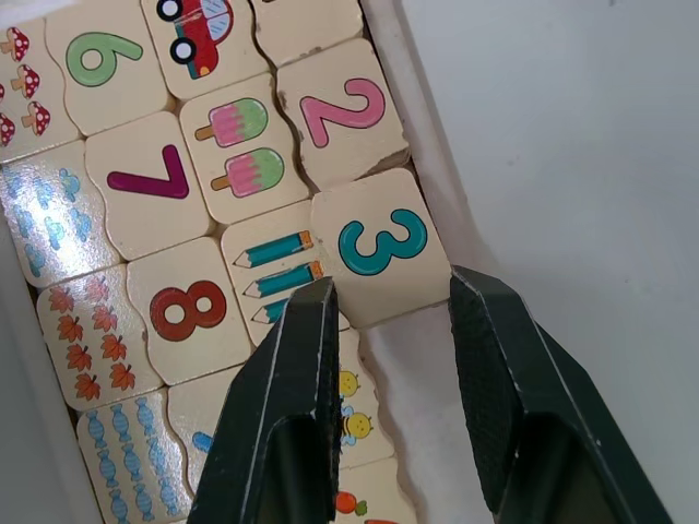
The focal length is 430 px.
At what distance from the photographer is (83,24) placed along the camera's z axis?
0.113 m

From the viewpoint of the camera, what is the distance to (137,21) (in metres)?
0.112

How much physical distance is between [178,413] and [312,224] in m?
0.064

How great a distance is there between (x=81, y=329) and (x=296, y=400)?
8.6 cm

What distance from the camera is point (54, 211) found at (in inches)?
4.53

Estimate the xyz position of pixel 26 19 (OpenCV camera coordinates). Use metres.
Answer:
(-0.089, -0.066, 0.116)

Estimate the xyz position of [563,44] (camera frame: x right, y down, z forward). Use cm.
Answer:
(5.7, -5.7, 11.1)

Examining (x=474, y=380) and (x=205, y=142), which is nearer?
(x=474, y=380)

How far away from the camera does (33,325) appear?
0.121 metres

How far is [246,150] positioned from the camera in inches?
4.39

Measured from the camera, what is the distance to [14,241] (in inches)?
4.63

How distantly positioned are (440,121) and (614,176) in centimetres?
4.9

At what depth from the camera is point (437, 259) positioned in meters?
0.109

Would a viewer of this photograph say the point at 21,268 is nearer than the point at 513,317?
No

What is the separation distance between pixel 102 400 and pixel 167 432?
21mm

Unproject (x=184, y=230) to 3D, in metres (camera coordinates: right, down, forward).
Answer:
(-0.044, -0.007, 0.113)

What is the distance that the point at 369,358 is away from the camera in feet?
0.370

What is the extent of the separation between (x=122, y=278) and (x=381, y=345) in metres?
0.073

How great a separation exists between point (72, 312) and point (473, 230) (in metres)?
0.112

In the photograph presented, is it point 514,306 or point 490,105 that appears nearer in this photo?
point 514,306

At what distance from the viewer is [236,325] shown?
0.113m
